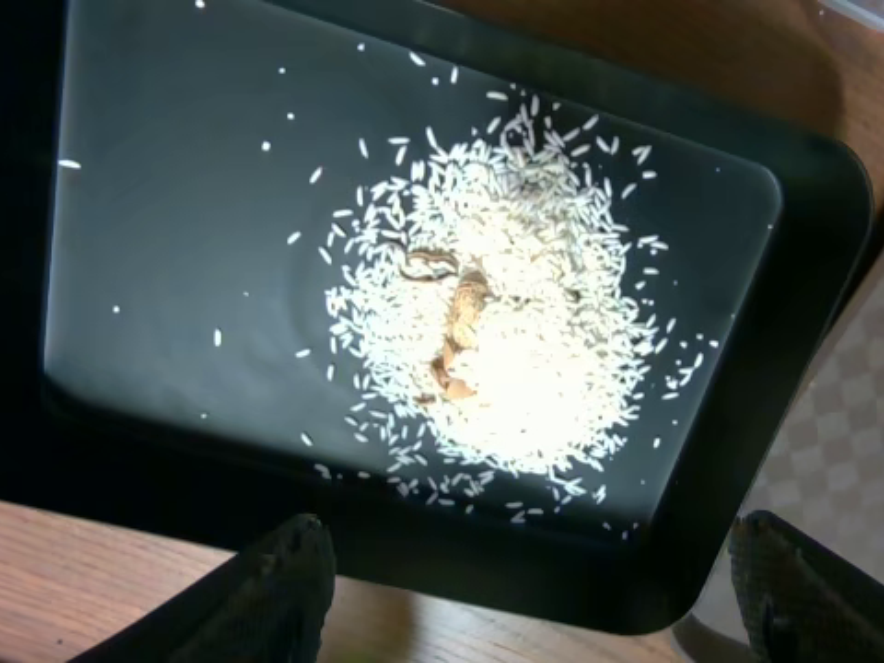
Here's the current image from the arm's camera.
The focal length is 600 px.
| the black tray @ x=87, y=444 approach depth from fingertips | 11.4 centimetres. |
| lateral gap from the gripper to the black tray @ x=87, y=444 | 16.9 centimetres to the left. |
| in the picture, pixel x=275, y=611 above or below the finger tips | Below. |
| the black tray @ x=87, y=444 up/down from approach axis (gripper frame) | 6.7 centimetres down. |
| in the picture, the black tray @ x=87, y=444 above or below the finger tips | Above. |
